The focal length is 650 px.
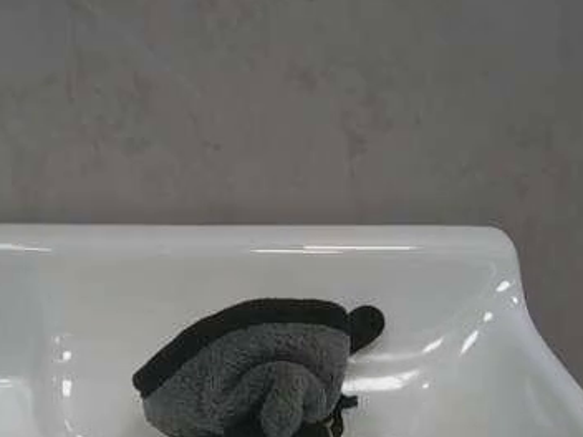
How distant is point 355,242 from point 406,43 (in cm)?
9.2

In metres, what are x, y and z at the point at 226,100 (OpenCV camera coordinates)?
(-0.030, -0.053, 0.297)

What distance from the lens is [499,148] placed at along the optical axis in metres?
0.331

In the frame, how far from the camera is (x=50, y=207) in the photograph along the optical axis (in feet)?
0.983

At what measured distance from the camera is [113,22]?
276 mm

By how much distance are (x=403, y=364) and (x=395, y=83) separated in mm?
130

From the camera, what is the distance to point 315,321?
0.206m

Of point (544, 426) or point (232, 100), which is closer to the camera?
point (544, 426)

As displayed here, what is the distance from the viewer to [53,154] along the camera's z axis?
0.291 m

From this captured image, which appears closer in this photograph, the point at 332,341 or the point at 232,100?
the point at 332,341

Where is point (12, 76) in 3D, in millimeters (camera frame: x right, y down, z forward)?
(-121, -61, 276)

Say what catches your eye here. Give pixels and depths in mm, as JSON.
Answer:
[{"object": "towel", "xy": [250, 368], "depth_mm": 195}]

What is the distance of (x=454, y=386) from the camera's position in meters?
0.282

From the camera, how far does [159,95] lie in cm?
29.1

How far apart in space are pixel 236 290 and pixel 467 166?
13.4cm

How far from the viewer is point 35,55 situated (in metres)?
0.274

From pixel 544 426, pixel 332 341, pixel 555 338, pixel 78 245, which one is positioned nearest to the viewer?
pixel 332 341

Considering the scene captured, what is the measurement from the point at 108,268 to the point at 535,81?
0.219m
